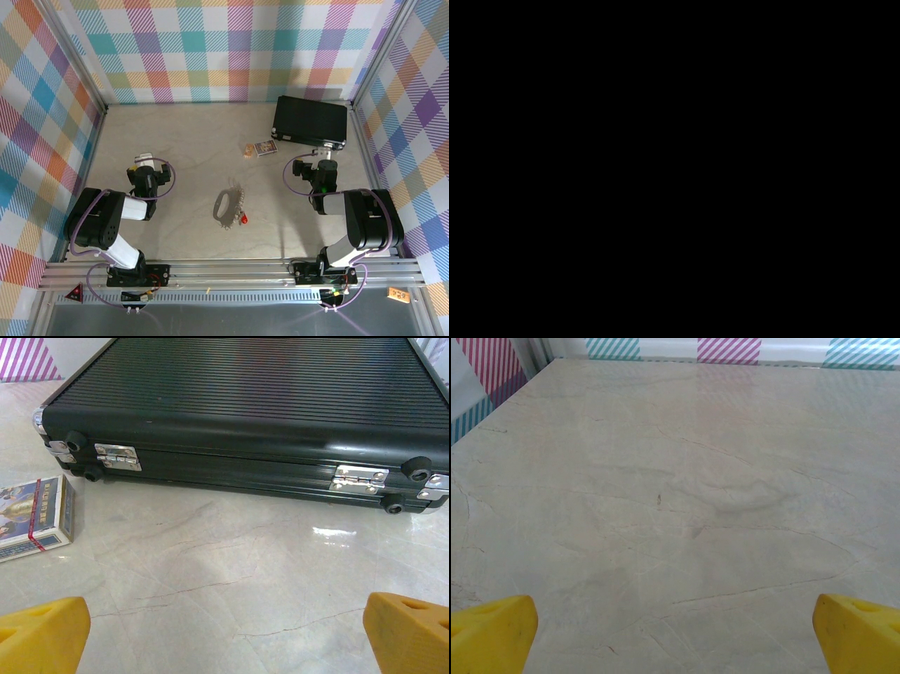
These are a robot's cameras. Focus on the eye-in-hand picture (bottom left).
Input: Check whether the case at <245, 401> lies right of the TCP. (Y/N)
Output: Y.
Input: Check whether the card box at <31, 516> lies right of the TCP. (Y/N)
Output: N.
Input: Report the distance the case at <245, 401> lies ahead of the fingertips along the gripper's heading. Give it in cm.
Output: ~14.3 cm.
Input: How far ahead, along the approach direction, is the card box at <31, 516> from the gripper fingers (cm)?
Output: ~10.2 cm.
